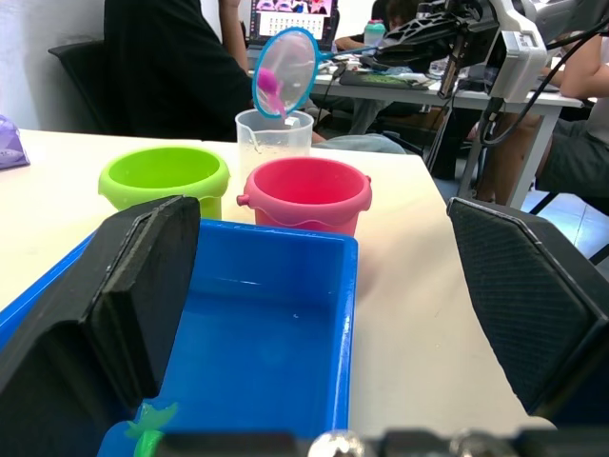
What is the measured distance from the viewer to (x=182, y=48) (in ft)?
2.639

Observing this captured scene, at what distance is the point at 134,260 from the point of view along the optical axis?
6.1 cm

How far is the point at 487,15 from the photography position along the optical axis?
0.286m

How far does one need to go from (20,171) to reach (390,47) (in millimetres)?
541

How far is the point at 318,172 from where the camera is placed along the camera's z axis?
370 millimetres

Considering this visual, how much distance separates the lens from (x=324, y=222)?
296 mm

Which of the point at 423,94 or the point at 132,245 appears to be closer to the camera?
the point at 132,245

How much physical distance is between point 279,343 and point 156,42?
0.788 m

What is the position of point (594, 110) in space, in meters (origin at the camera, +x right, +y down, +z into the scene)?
(0.966, -0.393, 1.202)

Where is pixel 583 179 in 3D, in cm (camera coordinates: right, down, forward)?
(95.9, -17.0, 124.2)

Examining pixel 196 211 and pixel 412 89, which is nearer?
pixel 196 211

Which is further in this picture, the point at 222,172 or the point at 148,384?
the point at 222,172

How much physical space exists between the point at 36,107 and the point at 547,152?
1.492m

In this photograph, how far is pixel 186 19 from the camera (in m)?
0.805

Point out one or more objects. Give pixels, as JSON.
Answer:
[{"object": "clear cup", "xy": [273, 136]}]

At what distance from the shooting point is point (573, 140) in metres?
1.233

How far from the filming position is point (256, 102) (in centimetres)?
38.7

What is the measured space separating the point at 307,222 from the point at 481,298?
0.710ft
